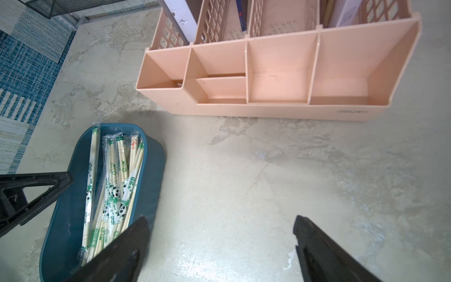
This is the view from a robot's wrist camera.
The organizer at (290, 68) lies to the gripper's right.
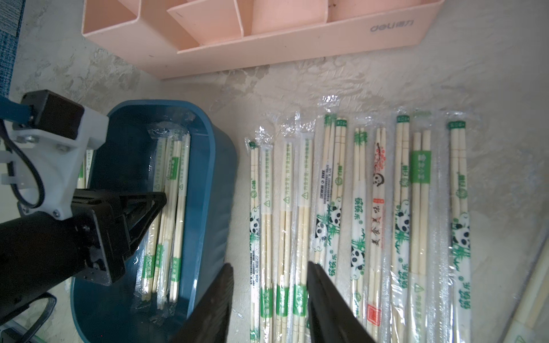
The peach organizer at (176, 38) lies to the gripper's left.
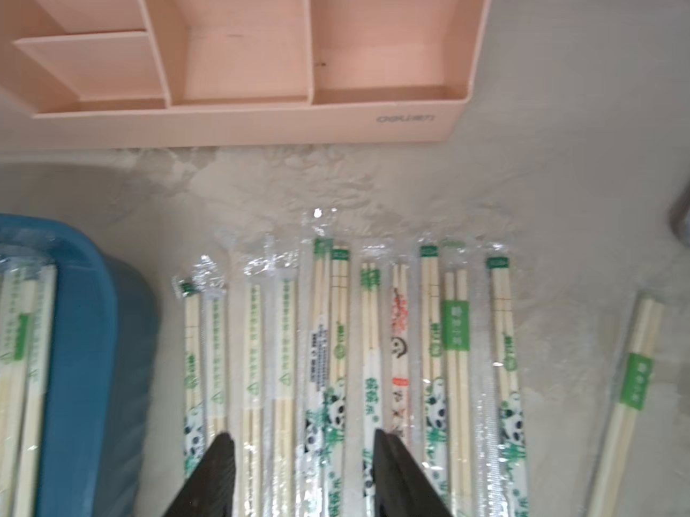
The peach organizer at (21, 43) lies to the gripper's left.
